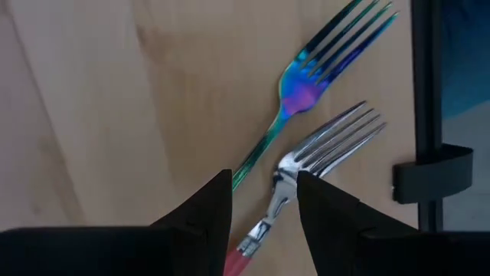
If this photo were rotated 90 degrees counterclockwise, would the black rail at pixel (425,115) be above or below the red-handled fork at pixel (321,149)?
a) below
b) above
b)
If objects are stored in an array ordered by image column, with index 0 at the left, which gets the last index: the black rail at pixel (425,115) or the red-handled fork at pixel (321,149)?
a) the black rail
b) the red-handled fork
a)
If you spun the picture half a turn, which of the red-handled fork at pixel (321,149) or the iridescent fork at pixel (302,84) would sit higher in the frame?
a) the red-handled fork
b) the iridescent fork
a)
